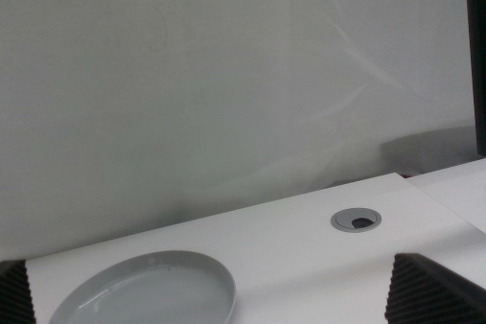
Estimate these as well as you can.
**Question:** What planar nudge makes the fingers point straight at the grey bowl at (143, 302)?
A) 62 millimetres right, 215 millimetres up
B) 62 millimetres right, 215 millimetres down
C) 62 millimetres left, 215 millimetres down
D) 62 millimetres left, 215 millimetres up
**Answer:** C

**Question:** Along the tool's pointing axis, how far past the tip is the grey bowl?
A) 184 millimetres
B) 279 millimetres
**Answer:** B

